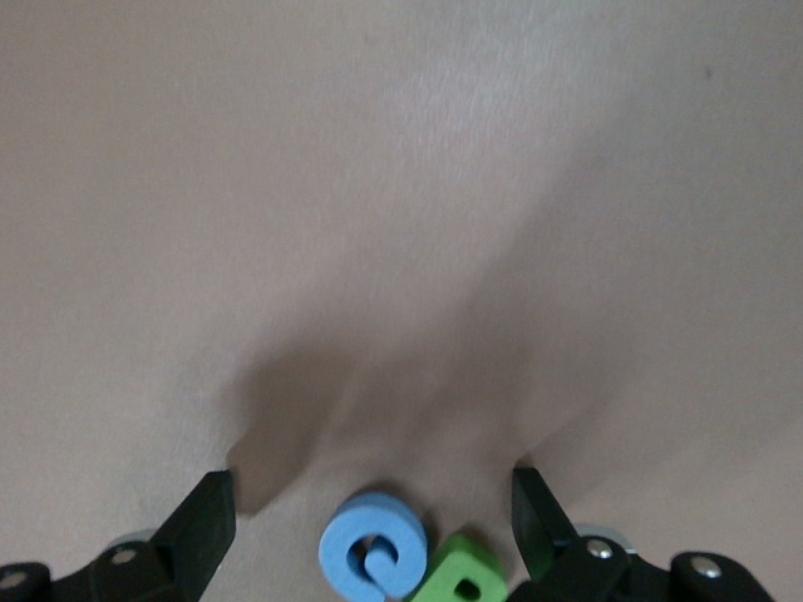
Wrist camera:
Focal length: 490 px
<question>Say whether the green letter at [461, 575] is left of the gripper. Return a boolean.</question>
<answer>False</answer>
<question>Tell me the end-effector-frame translation to the round blue letter at [375, 552]. I need it in cm. Reply in plain English.</question>
<answer>Shift 0.2 cm to the right, 1.1 cm down and 2.3 cm back.</answer>
